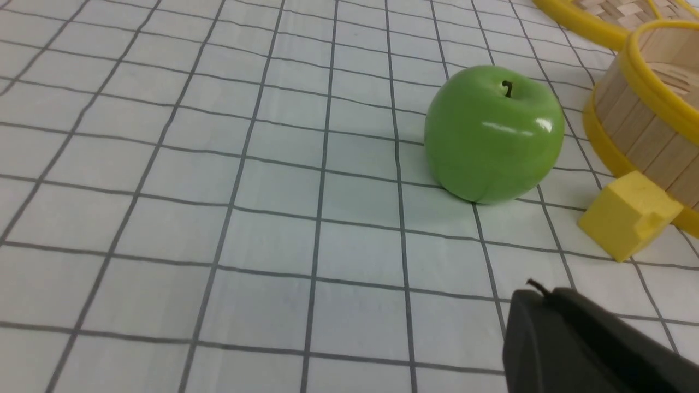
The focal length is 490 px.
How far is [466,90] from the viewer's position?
0.270m

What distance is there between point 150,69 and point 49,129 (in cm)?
8.2

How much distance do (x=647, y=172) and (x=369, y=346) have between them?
0.785 ft

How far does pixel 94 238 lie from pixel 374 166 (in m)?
0.161

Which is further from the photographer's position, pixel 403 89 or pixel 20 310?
pixel 403 89

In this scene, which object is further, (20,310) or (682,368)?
(20,310)

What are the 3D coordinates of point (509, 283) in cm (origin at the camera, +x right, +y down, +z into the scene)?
(8.4, 4.3, 26.5)

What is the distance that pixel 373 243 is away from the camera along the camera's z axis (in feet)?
0.871

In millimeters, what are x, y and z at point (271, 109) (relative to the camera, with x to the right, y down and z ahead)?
(-54, -62, 329)

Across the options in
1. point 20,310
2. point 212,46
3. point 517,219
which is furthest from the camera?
point 212,46

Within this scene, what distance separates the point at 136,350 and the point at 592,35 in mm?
528

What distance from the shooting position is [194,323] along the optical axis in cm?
21.4

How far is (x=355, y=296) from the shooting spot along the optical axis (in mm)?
239

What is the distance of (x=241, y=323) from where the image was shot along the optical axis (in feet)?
0.716

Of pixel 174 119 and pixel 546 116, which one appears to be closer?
pixel 546 116

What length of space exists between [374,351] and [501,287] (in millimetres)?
83

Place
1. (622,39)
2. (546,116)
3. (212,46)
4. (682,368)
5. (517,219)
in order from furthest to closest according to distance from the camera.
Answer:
1. (622,39)
2. (212,46)
3. (517,219)
4. (546,116)
5. (682,368)

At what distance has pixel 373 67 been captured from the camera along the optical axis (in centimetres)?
39.6

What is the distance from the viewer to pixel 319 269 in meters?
0.246

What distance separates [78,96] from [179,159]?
81 mm

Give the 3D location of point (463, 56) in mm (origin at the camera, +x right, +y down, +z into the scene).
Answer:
(99, -130, 440)

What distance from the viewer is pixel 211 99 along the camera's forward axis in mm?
324

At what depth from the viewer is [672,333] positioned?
264 mm
